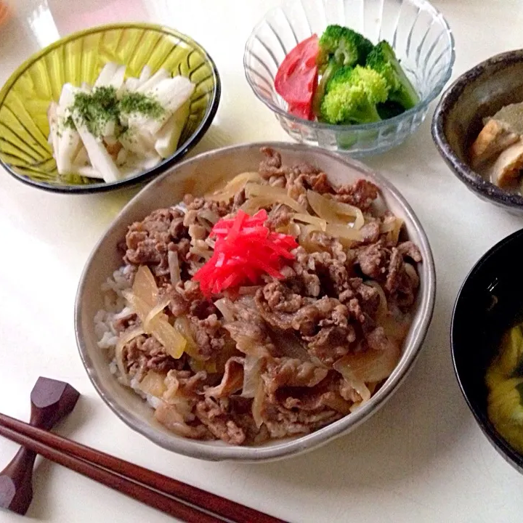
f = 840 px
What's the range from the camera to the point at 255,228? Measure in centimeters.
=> 39.2 centimeters
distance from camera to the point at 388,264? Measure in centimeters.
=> 39.9 centimeters
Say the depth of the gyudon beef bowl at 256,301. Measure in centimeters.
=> 38.4 centimeters
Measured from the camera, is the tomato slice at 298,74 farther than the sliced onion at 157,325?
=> yes
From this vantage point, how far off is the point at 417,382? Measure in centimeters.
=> 40.7 centimeters
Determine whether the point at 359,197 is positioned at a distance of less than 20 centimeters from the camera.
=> no
